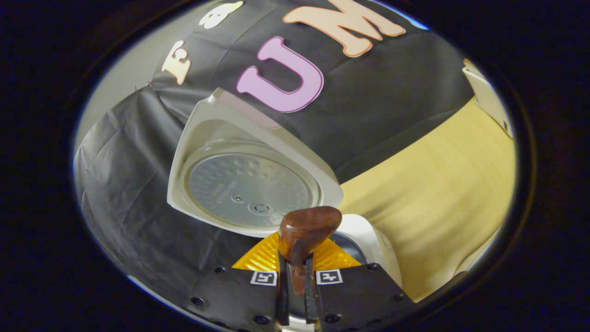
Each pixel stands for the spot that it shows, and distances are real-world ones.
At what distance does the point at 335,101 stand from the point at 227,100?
452 mm

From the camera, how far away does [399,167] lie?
0.356 metres

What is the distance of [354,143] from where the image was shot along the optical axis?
536 mm

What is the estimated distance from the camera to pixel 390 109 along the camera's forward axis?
0.398m

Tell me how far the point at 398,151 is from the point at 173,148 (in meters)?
0.986

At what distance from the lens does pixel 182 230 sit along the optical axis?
381mm

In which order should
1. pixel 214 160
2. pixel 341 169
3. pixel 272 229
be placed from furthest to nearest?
pixel 341 169 > pixel 272 229 > pixel 214 160

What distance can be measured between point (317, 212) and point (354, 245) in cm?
13.6

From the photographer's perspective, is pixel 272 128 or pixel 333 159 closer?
pixel 272 128

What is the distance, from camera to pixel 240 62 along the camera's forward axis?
38.8 centimetres

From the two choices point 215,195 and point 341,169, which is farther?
point 341,169

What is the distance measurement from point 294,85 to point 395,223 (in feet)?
1.806

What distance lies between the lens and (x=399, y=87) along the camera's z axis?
1.062ft

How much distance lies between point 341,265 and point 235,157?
4.97 inches

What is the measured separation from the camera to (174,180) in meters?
0.130

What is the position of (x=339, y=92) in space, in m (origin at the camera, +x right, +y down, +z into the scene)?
(0.147, -0.282, 0.415)

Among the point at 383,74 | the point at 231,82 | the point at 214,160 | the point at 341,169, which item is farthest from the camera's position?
the point at 341,169

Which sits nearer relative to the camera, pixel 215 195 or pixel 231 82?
pixel 215 195

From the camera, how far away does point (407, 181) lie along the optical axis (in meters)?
0.306

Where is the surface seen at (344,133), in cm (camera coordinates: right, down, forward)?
(18.6, -14.7, 52.1)

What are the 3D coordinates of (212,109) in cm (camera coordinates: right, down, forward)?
(-5.6, -4.6, 8.2)

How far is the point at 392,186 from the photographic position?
34.0 centimetres

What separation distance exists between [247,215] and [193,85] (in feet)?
2.405
